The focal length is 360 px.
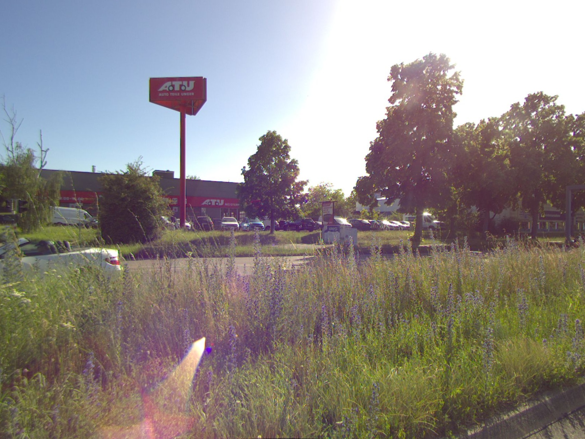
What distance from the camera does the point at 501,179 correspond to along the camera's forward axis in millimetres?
33313

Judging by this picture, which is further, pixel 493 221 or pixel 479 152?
pixel 493 221

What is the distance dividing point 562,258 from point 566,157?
1593 inches

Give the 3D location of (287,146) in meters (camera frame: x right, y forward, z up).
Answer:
(-0.47, 32.50, 6.33)

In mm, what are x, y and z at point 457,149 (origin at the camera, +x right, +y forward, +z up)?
(14168, 31074, 5802)

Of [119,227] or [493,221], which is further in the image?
[493,221]

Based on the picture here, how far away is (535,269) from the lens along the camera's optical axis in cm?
629

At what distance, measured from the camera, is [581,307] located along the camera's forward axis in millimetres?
5335

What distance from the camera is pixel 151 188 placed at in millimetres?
26876

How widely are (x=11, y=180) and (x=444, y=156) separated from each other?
34.9m

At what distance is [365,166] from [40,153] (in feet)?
95.9

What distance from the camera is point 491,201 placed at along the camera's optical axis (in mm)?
37728

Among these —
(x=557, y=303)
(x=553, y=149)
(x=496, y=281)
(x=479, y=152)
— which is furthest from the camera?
(x=553, y=149)

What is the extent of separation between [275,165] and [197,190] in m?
26.2

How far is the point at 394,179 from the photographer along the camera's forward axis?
30.0 m

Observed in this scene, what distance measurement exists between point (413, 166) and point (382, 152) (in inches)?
144

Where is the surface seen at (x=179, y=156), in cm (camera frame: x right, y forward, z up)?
(-1083, 3439, 584)

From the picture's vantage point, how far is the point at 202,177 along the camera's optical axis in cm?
5698

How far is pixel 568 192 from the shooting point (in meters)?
41.0

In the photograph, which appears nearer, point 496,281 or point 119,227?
point 496,281

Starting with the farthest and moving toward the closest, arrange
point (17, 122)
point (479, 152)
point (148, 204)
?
point (479, 152)
point (17, 122)
point (148, 204)

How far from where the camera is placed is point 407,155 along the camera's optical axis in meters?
30.0

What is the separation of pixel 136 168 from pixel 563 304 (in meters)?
28.1
